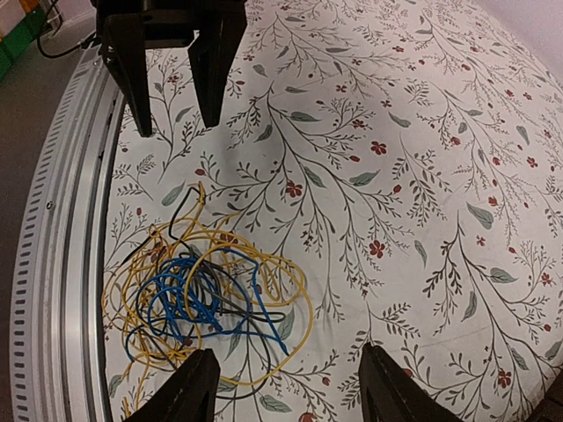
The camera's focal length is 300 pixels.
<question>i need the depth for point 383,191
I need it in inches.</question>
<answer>10 in or so.</answer>
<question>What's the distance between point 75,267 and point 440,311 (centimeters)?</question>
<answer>They're about 33 cm apart.</answer>
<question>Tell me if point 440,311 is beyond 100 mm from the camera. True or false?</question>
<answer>true</answer>
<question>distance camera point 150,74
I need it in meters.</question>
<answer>Point 150,74 sits about 0.36 m away.</answer>
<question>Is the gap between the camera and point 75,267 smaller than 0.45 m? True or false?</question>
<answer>true</answer>
